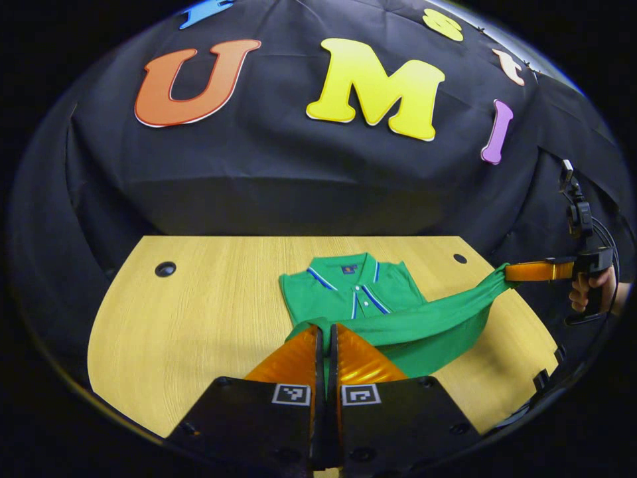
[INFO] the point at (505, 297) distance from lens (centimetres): 38
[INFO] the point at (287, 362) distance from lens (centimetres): 9
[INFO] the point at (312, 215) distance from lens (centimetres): 52
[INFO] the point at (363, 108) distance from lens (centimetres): 38
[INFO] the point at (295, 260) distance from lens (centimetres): 46
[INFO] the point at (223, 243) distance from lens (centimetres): 49
